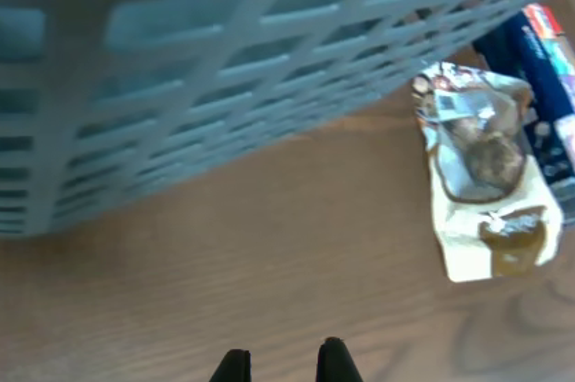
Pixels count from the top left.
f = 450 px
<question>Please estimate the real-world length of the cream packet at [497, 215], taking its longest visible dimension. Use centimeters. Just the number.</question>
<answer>21.2</answer>
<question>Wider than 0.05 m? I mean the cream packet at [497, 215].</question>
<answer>yes</answer>
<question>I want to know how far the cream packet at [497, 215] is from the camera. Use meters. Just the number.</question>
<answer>0.410</answer>
